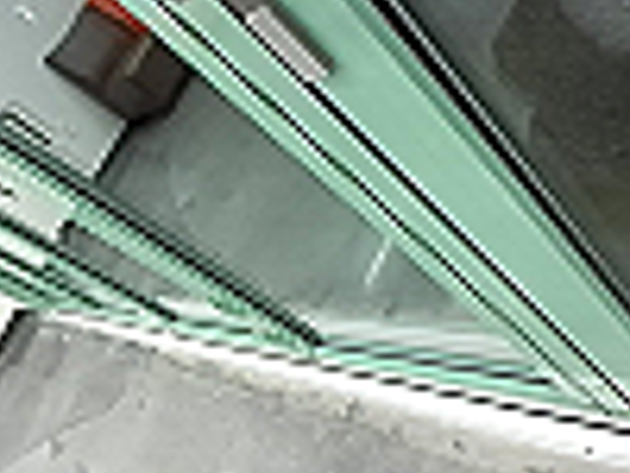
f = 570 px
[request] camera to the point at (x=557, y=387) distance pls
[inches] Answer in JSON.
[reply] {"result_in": 41.7}
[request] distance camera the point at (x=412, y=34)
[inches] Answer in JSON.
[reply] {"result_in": 17.6}
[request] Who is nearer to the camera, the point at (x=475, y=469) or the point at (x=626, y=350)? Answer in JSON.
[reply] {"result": "point at (x=626, y=350)"}
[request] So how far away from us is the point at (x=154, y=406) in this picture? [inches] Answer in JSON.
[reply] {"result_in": 85.7}
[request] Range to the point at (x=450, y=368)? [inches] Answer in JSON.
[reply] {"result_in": 49.5}
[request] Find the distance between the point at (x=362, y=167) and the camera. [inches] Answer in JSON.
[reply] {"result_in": 23.2}
